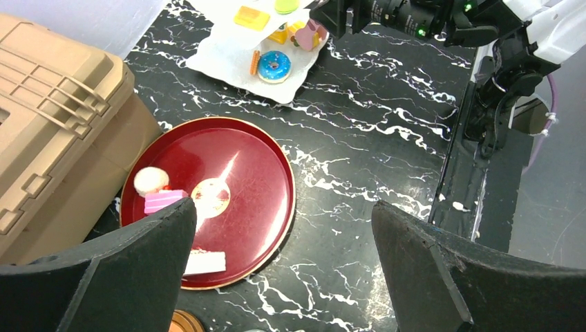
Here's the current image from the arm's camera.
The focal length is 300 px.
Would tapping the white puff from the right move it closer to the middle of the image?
no
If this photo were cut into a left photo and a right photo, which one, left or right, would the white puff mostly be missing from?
right
